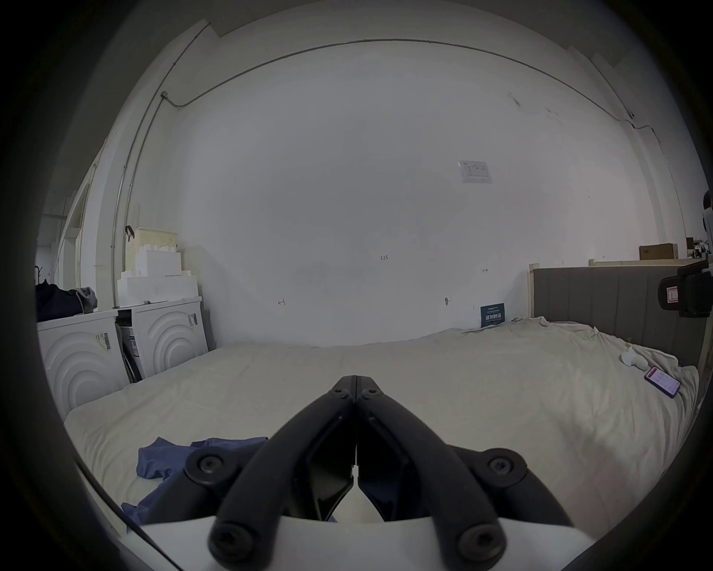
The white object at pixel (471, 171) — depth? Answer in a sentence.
The white object at pixel (471, 171) appears at a camera distance of 109.3 cm.
